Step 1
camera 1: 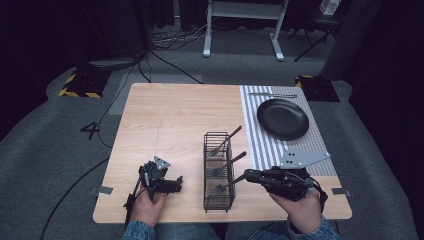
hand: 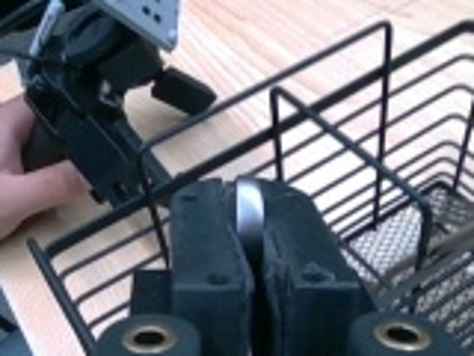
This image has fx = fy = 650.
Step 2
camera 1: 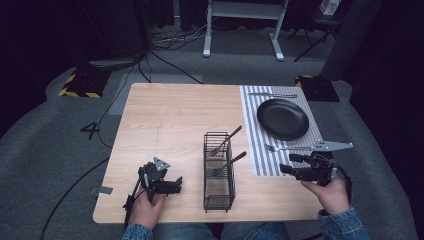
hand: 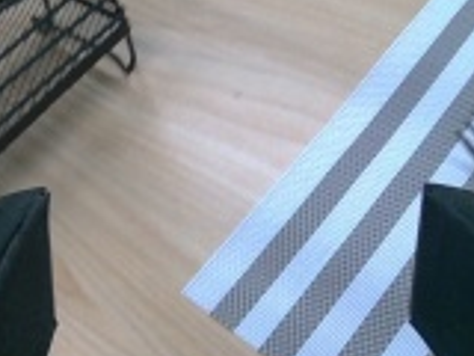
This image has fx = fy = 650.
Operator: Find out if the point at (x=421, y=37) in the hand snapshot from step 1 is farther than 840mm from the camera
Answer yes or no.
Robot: No.
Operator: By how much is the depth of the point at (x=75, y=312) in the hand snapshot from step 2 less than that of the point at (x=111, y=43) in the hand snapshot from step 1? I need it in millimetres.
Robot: 80mm.
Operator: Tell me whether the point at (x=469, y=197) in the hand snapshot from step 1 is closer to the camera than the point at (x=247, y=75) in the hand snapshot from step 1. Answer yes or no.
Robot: Yes.
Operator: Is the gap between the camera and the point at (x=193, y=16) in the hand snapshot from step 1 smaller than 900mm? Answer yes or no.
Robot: Yes.
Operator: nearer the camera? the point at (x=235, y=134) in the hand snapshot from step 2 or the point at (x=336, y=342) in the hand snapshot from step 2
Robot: The point at (x=336, y=342) in the hand snapshot from step 2.
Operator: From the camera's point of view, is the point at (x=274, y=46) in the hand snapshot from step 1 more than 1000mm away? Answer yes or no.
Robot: No.
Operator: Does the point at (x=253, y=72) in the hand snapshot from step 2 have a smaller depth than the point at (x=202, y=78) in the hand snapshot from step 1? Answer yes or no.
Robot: Yes.
